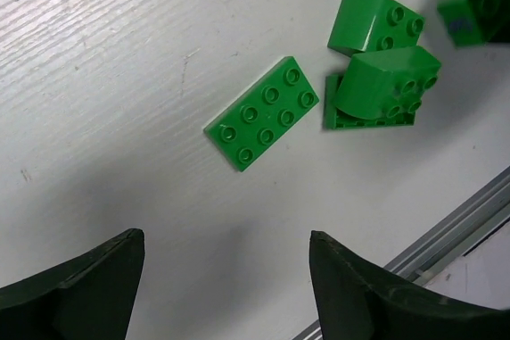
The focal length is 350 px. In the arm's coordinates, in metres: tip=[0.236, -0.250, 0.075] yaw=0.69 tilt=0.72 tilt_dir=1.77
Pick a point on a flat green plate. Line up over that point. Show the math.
Flat green plate: at (263, 113)
Spot straight below the gripper: (189, 202)
Error right in the image ~ 0.041 m
Error up in the image ~ 0.050 m
Image right, in the arm's axes = (cos(yaw), sin(yaw)) = (cos(0.69), sin(0.69)) = (0.771, 0.637)
Image up, in the arm's axes = (-sin(yaw), cos(yaw)) = (-0.637, 0.771)
Move = error right * image right + error up * image up = 0.041 * (0.771, 0.637) + 0.050 * (-0.637, 0.771) = (0.000, 0.065) m
New position = tip + move = (0.236, -0.250) + (0.000, 0.065) = (0.236, -0.185) m
Distance to move = sqrt(0.000**2 + 0.065**2) = 0.065 m
Already lined up (within 0.02 m)? 0.065 >= 0.02, so no
